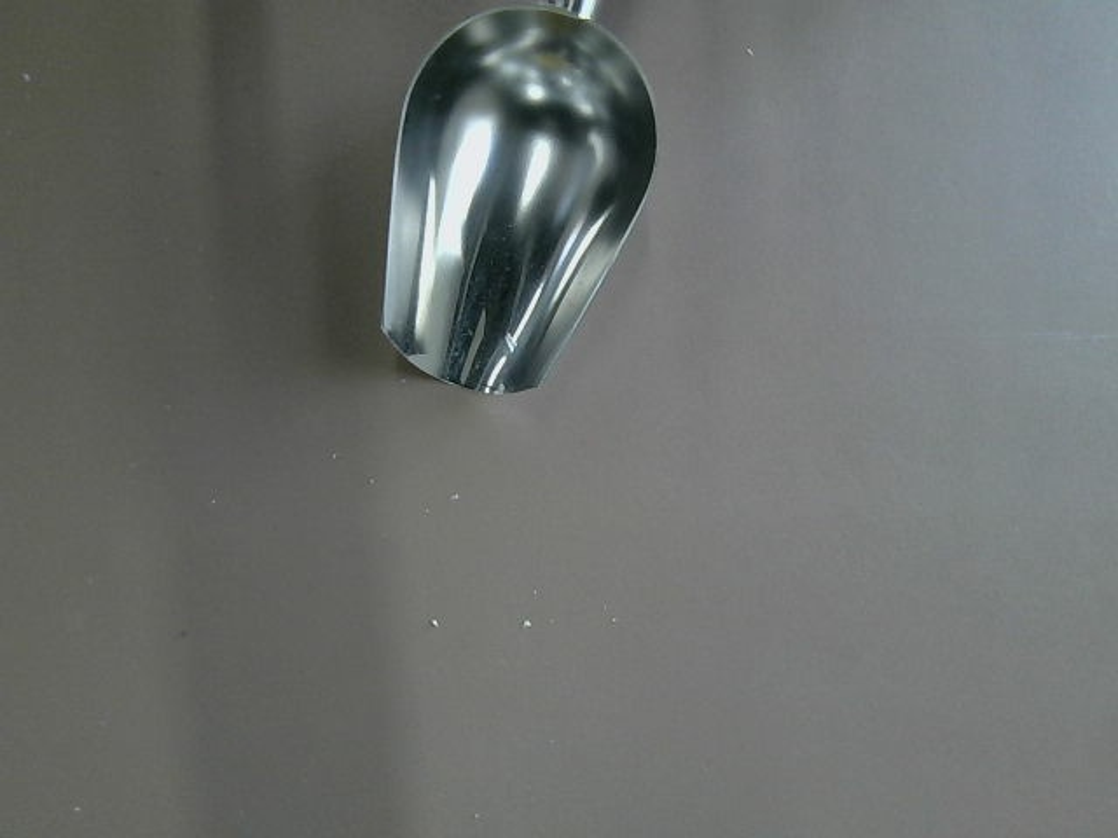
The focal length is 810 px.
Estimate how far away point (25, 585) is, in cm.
33.7
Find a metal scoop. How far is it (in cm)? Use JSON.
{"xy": [516, 194], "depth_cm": 31.2}
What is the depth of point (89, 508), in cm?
33.7
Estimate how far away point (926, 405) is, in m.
0.351
